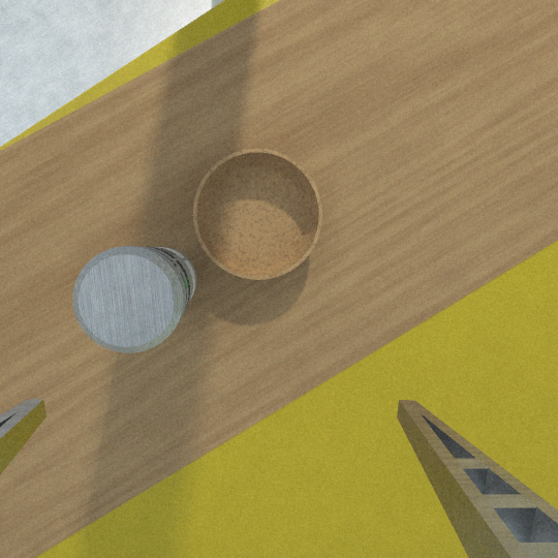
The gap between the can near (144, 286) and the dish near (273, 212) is 0.6 in.
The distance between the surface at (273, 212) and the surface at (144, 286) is 6.3 in.
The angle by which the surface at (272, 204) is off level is 0 degrees.
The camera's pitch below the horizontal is 80 degrees.
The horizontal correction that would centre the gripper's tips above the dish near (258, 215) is 3.0 in.
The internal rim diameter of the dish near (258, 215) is 3.7 in.
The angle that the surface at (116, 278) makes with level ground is 0 degrees.
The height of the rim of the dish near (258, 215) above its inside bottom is 0.9 in.
